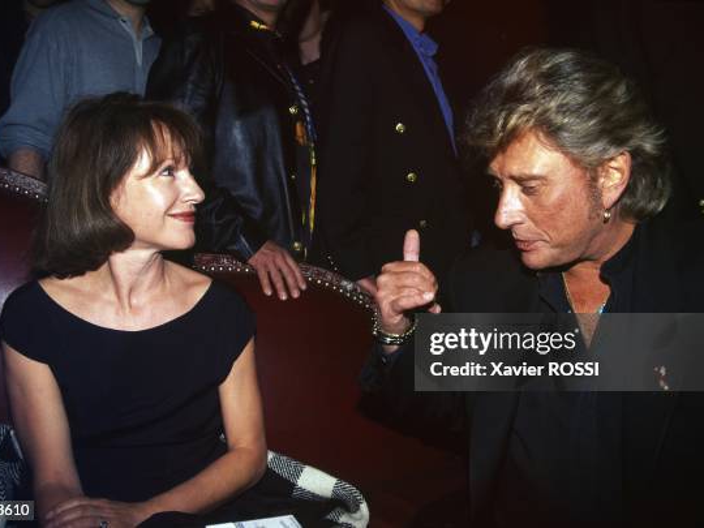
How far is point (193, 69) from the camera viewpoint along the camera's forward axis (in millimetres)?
2292

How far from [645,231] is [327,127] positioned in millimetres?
1109

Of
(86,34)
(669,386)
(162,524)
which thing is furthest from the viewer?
(86,34)

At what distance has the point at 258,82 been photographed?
244 cm

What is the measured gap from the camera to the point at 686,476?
164 centimetres

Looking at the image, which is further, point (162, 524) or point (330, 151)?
point (330, 151)

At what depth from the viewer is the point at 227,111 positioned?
7.82 feet

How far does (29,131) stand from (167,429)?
3.64 ft

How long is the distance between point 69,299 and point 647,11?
7.27 feet

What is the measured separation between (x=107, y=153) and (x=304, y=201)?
911 millimetres

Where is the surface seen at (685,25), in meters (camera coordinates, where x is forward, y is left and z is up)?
(2.48, -1.18, 0.85)

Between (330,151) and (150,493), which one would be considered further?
(330,151)

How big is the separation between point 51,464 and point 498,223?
125 cm

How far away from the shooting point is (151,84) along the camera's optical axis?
7.41ft

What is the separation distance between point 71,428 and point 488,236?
1.67 m

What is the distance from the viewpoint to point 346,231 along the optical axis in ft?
7.95

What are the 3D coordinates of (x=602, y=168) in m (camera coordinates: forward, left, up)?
(1.74, -0.62, 0.24)

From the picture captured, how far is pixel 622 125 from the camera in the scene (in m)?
1.71

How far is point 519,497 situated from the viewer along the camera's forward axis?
190cm

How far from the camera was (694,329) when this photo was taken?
1.71 m

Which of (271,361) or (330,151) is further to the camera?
(330,151)

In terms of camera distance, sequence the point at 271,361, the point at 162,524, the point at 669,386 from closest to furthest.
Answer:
the point at 162,524, the point at 669,386, the point at 271,361

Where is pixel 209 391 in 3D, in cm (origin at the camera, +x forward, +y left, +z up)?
(187, 39, -35)
